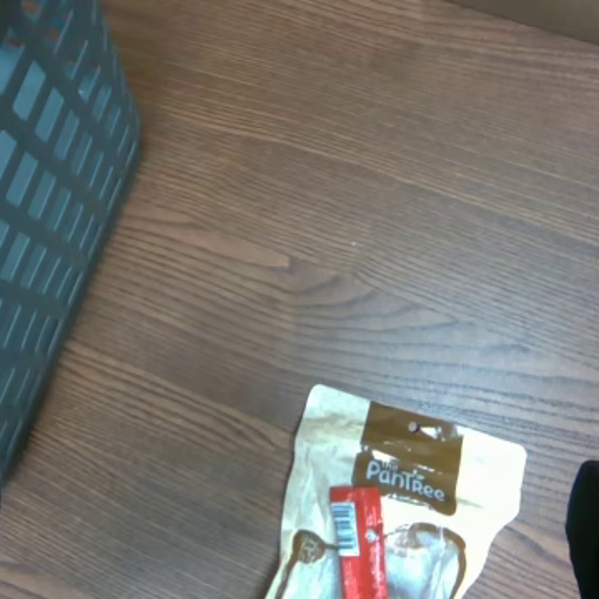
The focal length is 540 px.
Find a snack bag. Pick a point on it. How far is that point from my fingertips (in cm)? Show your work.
Where the fingertips would meet: pixel (268, 492), depth ≈ 9.5 cm
Snack bag: pixel (406, 481), depth ≈ 36.1 cm
Ahead = object depth − fingertip depth = 36.1 − 9.5 = 26.6 cm
Right of the fingertips ≈ 9.0 cm
Down from the fingertips ≈ 8.7 cm
Total distance = √(ahead² + right² + down²) = √(26.6² + 9.0² + 8.7²) = 29.4 cm
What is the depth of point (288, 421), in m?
0.396
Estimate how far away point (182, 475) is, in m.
0.395
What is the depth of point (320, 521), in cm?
36.3
